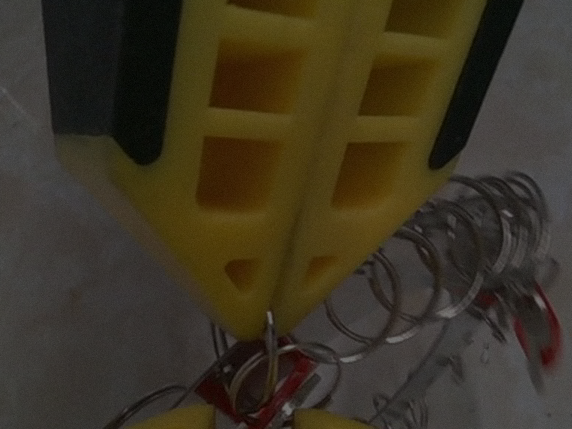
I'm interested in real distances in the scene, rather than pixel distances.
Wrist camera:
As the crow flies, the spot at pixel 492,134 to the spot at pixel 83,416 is 26.0 cm.
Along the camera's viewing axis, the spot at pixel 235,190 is 7.4 cm out.
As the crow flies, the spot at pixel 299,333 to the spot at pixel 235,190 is 21.8 cm.
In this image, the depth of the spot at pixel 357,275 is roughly 29.0 cm.
